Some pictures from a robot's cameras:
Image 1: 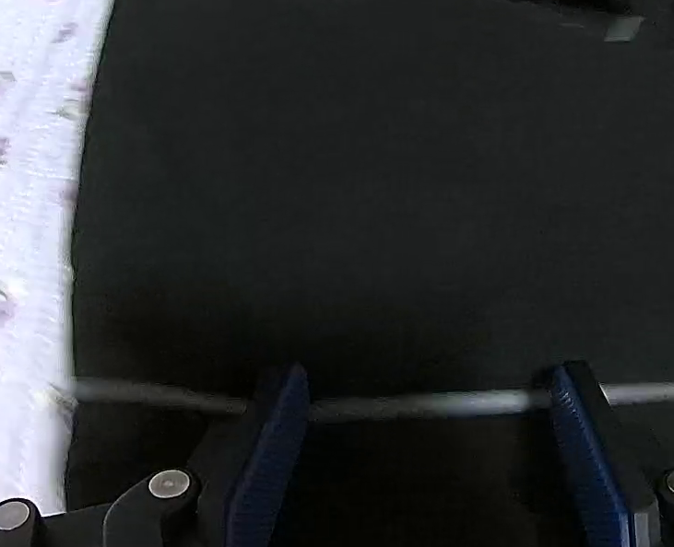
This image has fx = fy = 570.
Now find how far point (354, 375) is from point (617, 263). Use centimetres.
Around 7.3 cm.
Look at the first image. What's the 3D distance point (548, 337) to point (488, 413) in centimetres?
My estimate is 2.4 cm.
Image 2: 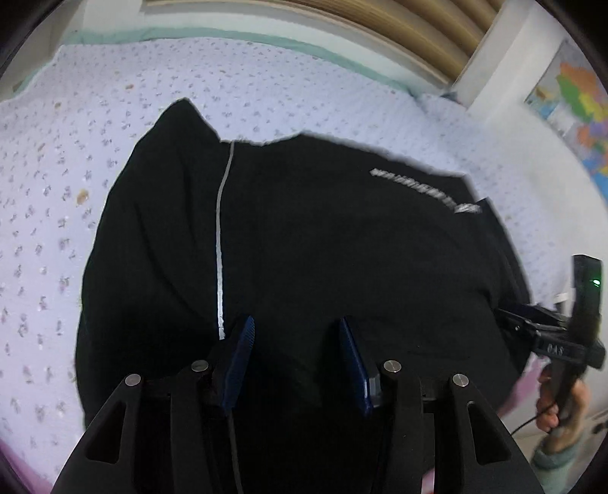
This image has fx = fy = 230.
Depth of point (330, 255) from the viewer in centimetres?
Maybe 13.3 cm.
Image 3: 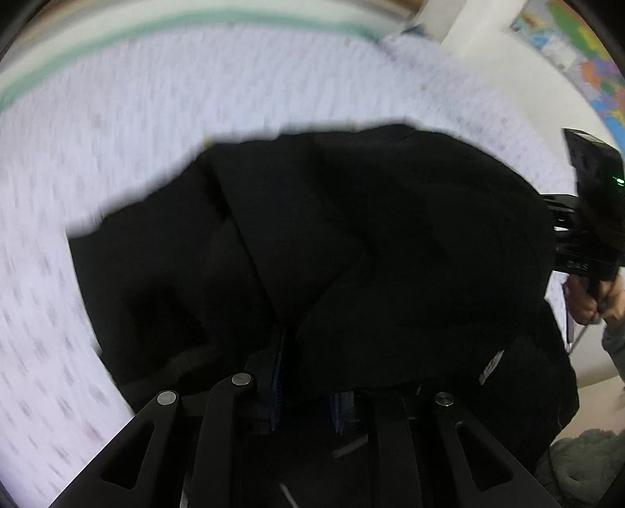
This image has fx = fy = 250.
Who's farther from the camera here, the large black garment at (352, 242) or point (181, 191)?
Point (181, 191), by depth.
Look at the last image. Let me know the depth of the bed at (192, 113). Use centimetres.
The camera is 27.4 cm from the bed at (192, 113).
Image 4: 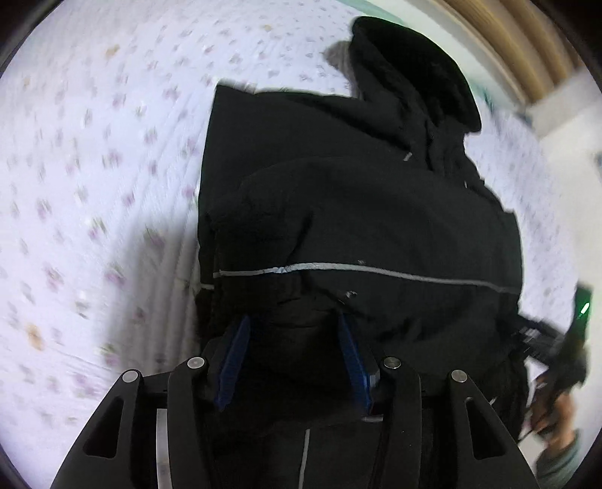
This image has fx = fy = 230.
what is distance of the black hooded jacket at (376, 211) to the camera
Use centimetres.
Looks like 13.6 cm.
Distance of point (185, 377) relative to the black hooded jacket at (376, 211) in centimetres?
The distance is about 13.1 cm.
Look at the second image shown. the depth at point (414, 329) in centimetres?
12.2 cm, roughly.
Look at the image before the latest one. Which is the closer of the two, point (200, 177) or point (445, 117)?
Closer: point (200, 177)
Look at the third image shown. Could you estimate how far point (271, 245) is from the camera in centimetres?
Estimated at 13.9 cm.
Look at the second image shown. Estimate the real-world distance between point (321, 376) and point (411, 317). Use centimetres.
My estimate is 6.4 cm.
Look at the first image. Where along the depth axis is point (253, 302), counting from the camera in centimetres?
Roughly 13.5 cm from the viewpoint.
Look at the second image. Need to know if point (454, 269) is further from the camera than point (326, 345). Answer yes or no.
yes
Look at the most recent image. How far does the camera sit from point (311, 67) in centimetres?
Roughly 22.4 cm.
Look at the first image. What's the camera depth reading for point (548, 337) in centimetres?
Roughly 12.9 cm.
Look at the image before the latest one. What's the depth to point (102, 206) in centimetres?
Somewhere near 18.7 cm.
